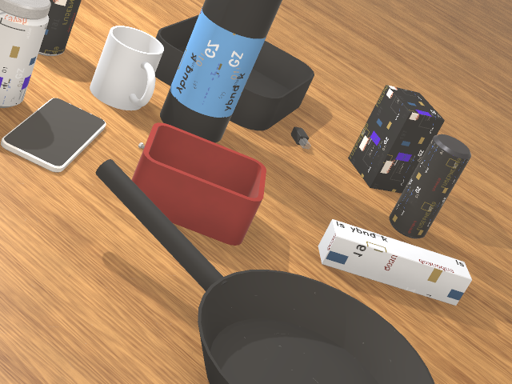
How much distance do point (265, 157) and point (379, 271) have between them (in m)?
0.255

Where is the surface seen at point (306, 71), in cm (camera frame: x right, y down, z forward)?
(7.7, -18.6, 150.0)

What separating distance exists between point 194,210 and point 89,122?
7.94 inches

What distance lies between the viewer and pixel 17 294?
33.81 inches

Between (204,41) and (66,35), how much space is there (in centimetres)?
21.0

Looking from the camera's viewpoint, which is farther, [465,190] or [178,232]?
[465,190]

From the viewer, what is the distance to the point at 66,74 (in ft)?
4.148

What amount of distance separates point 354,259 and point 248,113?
1.032 feet

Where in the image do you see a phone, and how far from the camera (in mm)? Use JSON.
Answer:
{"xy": [54, 134], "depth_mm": 1104}

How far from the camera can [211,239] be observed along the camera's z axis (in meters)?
1.066

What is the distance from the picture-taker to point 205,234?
3.500 ft

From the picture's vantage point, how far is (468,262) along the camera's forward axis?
1272mm

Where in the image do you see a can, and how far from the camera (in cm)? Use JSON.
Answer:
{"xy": [430, 186], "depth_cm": 122.3}

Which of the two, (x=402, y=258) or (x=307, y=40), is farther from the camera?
(x=307, y=40)

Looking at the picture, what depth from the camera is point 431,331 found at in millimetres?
1087

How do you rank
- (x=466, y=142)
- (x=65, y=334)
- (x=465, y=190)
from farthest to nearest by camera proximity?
(x=466, y=142) → (x=465, y=190) → (x=65, y=334)

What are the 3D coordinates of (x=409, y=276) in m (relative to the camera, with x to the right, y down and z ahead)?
(0.179, 0.098, 1.132)

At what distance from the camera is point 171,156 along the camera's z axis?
3.712 ft

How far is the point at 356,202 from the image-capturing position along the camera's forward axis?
4.225ft
